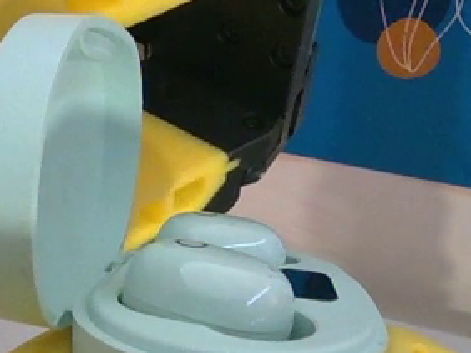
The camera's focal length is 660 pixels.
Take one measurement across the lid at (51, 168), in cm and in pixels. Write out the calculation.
Actual size ~ 3.5 cm
Edges: (34, 323), (69, 16)
Apparent size = sqrt((69 - 34)**2 + (323 - 16)**2) = 309 px
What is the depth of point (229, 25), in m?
0.163
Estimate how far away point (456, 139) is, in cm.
65.8
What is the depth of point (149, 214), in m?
0.149
